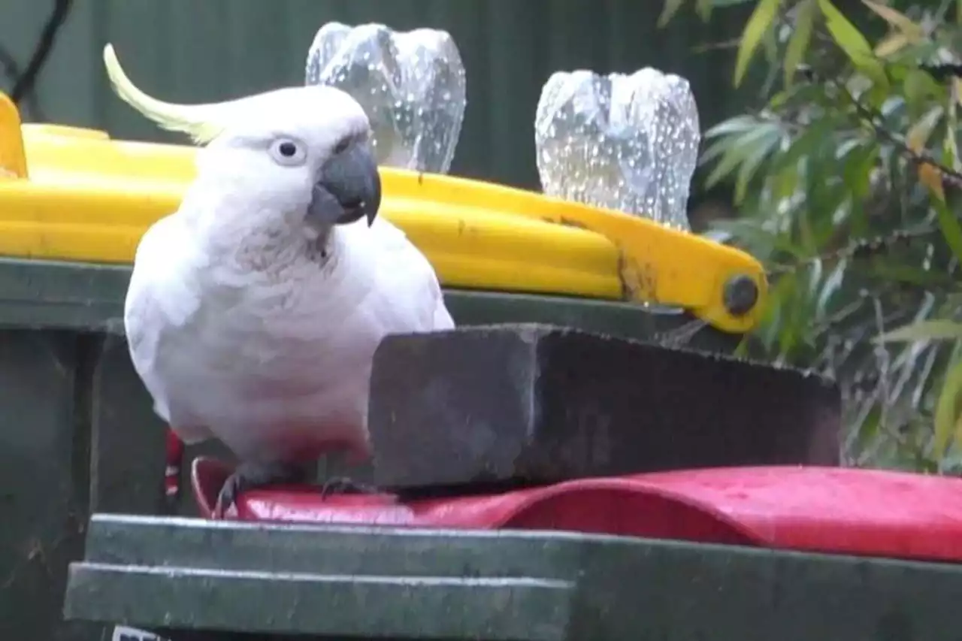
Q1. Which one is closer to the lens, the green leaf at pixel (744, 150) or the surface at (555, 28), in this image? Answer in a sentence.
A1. It looks like the green leaf at pixel (744, 150) is nearer.

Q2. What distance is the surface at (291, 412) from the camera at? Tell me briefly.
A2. Close to 1.25 m.

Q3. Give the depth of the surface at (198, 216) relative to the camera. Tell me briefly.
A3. Approximately 1.21 m.

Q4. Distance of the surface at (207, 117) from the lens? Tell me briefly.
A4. Looks like 1.25 m.

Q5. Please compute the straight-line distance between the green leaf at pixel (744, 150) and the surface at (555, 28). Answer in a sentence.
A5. My estimate is 0.66 m.

